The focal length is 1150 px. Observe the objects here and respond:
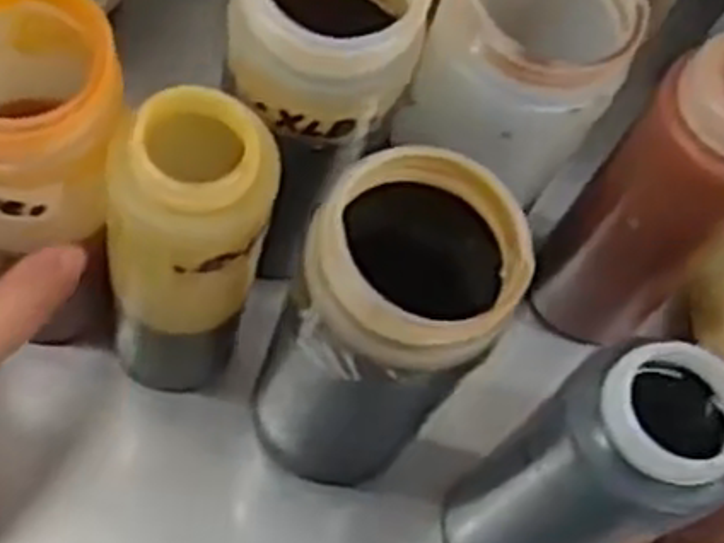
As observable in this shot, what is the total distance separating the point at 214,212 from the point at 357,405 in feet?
0.416

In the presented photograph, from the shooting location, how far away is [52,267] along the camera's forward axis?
1.073ft

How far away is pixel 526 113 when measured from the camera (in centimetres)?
34.6

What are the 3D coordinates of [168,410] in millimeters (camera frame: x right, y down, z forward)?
(-97, 69, 557)

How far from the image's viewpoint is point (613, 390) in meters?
0.298

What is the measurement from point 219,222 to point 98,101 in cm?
4.7

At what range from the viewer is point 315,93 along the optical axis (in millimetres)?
340

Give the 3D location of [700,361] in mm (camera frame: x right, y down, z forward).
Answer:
(82, 22, 304)

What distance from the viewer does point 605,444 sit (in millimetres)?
303

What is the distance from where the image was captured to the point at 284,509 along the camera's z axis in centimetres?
55.7

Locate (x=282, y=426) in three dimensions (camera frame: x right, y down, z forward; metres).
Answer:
(-0.031, 0.055, 0.413)

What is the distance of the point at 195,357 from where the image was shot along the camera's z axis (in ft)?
1.379

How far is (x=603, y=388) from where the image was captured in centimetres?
30.2

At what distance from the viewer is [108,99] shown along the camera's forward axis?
31.0 centimetres
